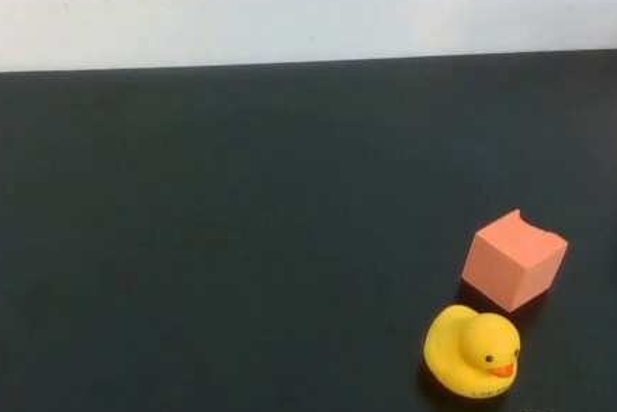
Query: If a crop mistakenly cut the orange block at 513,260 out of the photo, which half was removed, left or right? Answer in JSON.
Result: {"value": "right"}
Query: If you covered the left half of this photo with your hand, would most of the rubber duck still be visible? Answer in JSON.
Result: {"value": "yes"}
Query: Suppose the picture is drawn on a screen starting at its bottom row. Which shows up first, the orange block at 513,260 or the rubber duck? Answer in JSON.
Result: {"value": "the rubber duck"}
